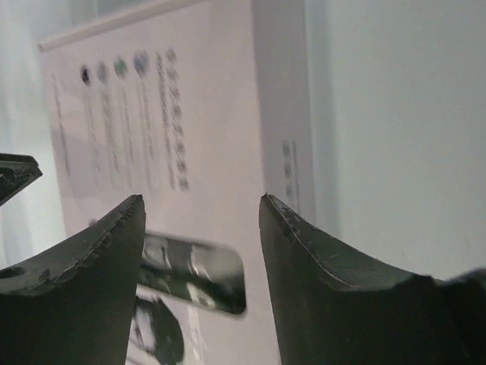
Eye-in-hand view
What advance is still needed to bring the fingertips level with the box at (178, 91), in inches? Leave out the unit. 3.6
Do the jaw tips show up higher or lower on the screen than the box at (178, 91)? lower
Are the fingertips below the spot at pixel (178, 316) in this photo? no
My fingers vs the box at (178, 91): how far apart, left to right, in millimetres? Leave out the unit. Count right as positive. -15
